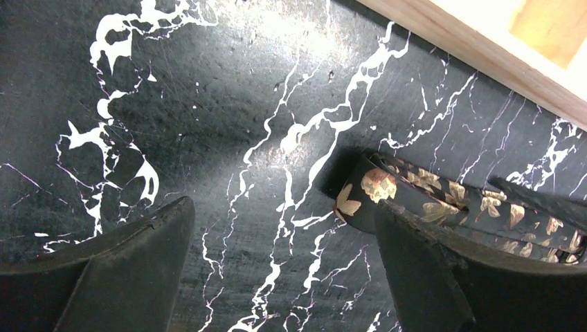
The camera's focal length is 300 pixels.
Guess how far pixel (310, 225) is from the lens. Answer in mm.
220 millimeters.
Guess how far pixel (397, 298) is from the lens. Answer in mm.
120 millimeters.
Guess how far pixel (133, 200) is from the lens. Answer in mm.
174 millimeters.
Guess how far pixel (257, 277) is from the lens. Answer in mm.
225 millimeters.
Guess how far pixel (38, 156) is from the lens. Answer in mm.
150 millimeters.
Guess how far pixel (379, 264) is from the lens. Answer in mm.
261 millimeters.
